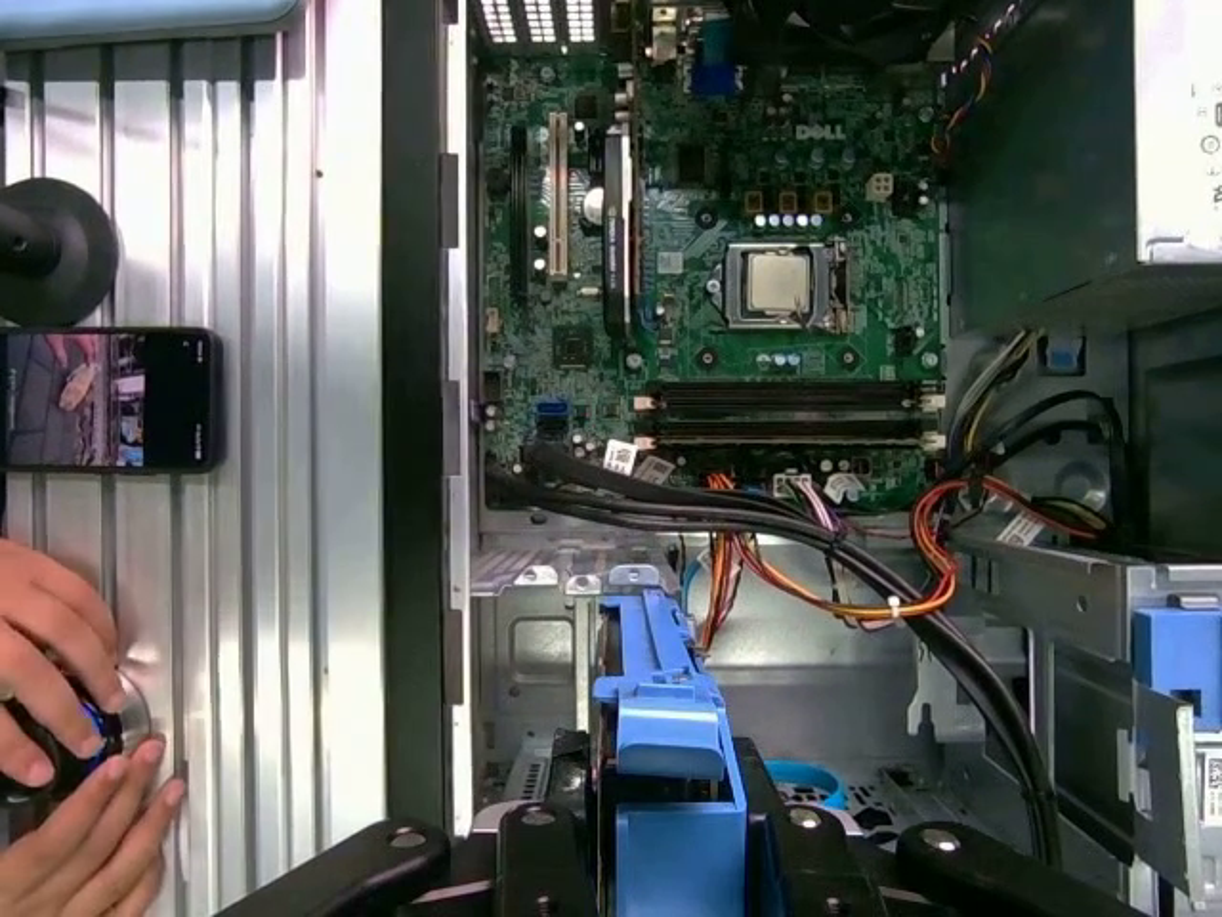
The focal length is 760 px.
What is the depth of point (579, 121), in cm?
39.8
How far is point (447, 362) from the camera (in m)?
0.249
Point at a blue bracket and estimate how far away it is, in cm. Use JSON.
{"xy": [680, 851], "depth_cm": 11.4}
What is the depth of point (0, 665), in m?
0.355
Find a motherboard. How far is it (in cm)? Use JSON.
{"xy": [711, 239], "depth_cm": 39.9}
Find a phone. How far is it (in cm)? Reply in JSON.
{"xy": [104, 400], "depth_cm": 40.6}
